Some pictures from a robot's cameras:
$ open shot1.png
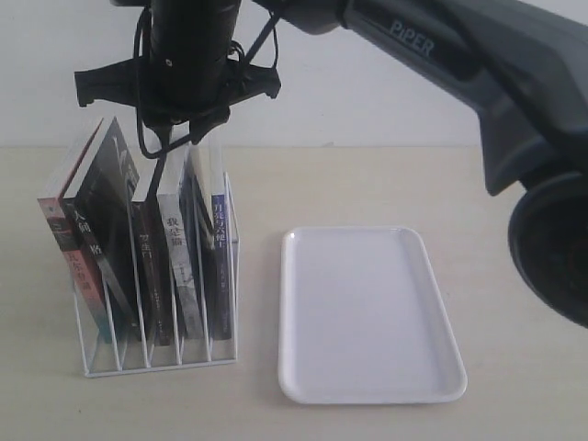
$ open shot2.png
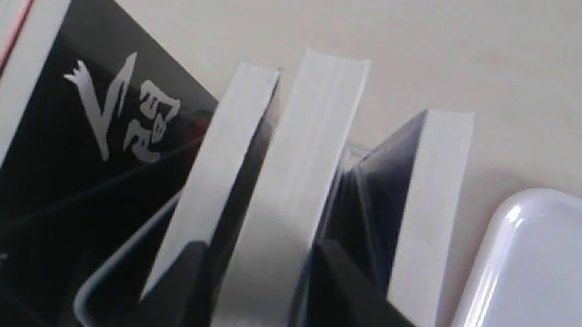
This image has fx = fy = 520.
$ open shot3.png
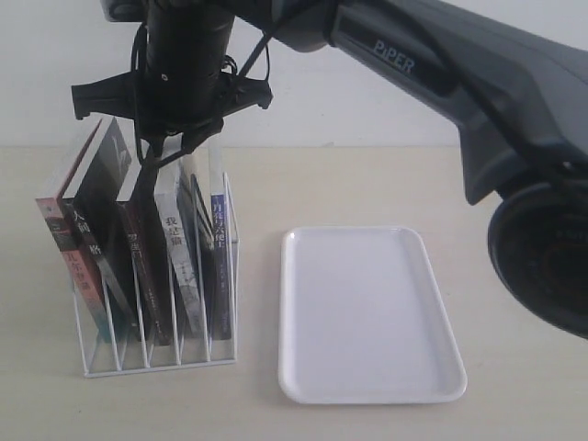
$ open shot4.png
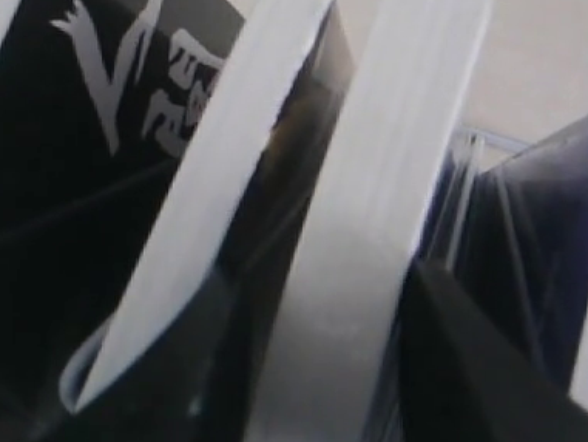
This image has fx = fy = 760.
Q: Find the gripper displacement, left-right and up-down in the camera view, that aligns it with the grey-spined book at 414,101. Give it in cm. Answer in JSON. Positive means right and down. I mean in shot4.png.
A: {"right_cm": 1.3, "down_cm": -3.3}
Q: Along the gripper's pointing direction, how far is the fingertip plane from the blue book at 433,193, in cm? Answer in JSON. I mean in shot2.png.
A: {"estimate_cm": 1.2}
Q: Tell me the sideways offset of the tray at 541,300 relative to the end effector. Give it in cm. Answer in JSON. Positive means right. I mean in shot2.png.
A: {"right_cm": 16.1}
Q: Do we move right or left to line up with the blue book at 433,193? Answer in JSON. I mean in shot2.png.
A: {"estimate": "right"}
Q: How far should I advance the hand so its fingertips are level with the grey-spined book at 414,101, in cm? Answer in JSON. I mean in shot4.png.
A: {"estimate_cm": 0.7}
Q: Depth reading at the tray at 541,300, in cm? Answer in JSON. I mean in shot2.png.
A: {"estimate_cm": 30.2}
